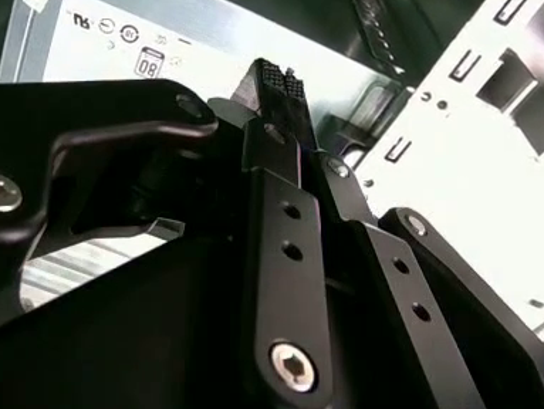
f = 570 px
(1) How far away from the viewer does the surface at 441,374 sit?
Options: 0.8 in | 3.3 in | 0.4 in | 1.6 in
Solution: 3.3 in
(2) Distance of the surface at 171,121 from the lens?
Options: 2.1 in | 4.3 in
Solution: 4.3 in
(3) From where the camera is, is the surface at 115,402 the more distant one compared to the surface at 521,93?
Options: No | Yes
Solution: No
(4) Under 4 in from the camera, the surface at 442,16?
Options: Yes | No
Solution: No
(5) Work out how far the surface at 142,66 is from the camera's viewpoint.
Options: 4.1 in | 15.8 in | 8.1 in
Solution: 8.1 in
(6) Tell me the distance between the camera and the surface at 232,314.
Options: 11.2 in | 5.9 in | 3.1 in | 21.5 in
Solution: 3.1 in
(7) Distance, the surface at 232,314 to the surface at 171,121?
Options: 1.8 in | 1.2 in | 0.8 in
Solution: 1.8 in
